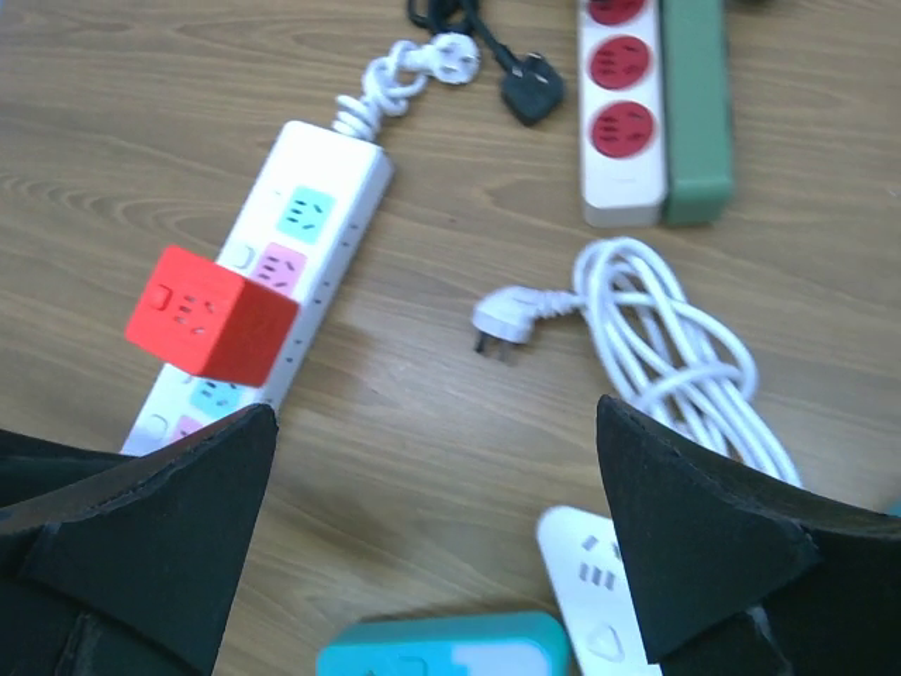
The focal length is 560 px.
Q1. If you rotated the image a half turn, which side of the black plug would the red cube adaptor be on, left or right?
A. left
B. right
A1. B

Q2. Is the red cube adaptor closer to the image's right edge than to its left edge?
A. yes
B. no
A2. B

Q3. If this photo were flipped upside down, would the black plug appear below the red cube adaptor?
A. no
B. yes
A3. B

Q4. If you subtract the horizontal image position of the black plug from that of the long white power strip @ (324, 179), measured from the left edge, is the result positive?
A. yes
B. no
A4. B

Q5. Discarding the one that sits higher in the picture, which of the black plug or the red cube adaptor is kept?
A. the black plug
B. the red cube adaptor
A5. B

